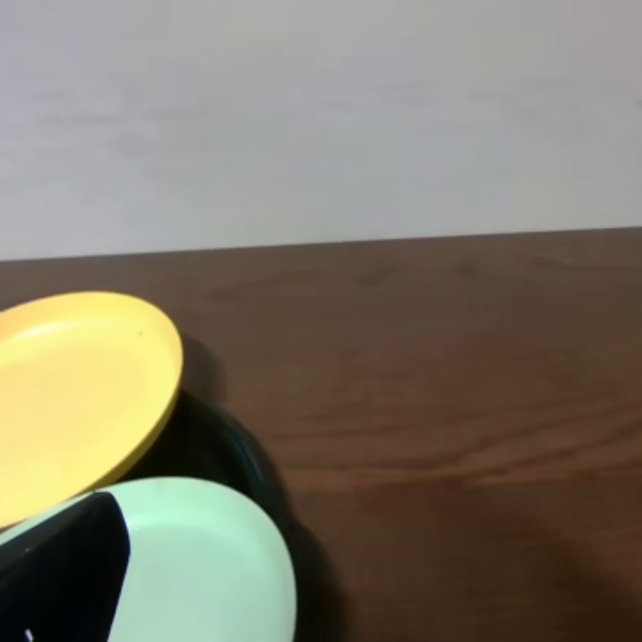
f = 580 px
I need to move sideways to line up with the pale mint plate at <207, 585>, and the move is eight centimetres to the left.
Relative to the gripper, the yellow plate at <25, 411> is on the left.
